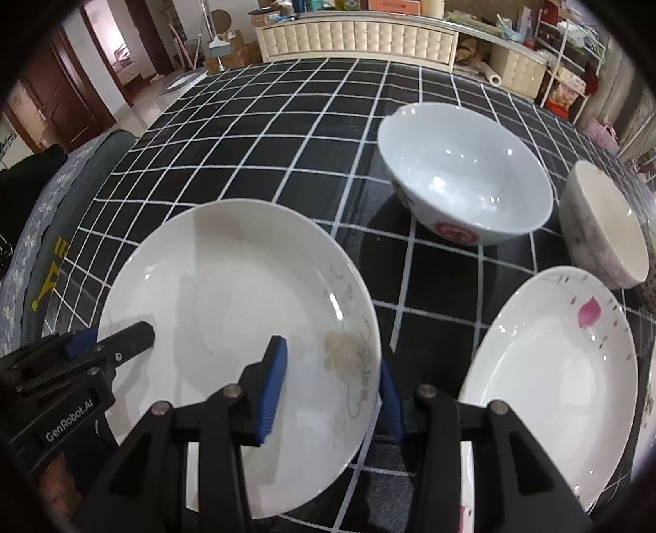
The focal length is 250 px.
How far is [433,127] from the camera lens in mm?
130

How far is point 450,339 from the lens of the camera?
12.1 cm

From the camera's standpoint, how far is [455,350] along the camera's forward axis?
0.119 meters

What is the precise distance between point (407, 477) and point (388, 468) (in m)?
0.012

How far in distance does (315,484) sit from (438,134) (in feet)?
0.667

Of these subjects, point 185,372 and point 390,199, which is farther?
point 390,199

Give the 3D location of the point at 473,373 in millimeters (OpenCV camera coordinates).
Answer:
(58, 38, 83)

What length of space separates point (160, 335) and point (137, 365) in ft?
0.092

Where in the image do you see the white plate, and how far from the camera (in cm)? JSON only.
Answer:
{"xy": [230, 312], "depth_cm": 13.2}

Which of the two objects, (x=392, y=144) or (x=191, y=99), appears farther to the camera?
(x=191, y=99)

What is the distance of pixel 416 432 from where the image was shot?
0.202 ft

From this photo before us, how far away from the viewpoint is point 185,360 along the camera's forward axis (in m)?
0.124

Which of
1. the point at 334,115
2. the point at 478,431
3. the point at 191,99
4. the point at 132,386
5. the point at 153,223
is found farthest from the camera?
the point at 191,99

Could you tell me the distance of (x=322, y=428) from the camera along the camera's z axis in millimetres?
98

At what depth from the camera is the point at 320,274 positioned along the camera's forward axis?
4.82 inches

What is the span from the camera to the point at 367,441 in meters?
0.105

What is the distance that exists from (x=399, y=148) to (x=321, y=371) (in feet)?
0.409

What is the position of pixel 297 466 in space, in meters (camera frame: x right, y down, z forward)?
(-0.014, 0.086, 0.091)
